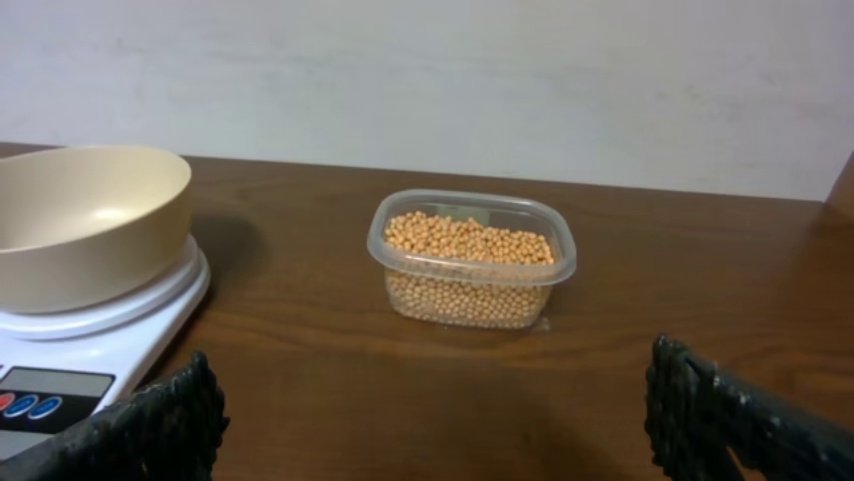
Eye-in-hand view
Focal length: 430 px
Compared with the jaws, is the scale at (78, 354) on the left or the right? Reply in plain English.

For alignment with the scale at (78, 354), the direction of travel is left.

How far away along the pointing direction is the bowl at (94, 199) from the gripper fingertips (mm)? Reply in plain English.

In the pointing direction, the distance still to close between the jaws and the bowl at (94, 199) is 276 mm.

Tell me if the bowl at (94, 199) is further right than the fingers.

no

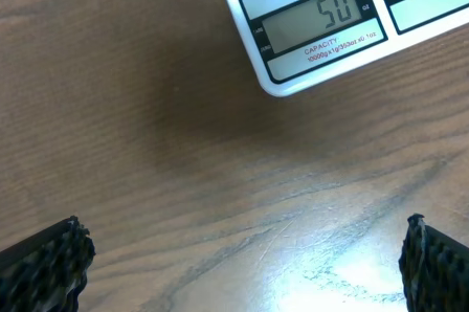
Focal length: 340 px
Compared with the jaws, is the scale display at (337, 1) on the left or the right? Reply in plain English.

For alignment with the scale display at (337, 1), the direction of travel is right.

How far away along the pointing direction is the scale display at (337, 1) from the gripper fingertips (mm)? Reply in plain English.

In the pointing direction, the distance still to close between the jaws and the scale display at (337, 1) is 124 mm.

